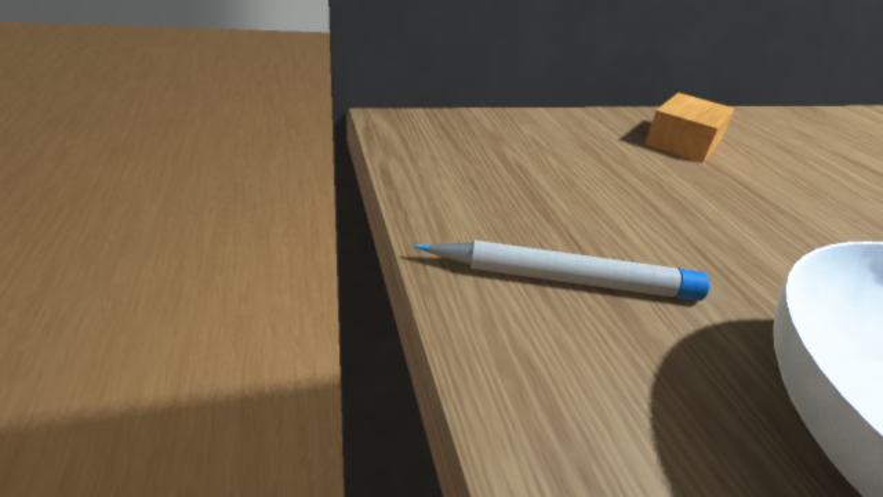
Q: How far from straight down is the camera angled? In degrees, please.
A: 54°.
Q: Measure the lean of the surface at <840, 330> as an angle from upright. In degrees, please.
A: 50°.
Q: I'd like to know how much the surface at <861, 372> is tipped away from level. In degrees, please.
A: 0°.
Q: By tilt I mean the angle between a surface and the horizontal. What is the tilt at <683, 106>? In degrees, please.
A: 0°.
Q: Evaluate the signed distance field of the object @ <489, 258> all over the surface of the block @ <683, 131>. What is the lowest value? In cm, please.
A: 16.9cm.
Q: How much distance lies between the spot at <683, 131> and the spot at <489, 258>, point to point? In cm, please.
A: 23.1cm.
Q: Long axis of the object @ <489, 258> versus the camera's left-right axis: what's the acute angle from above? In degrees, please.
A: 6°.
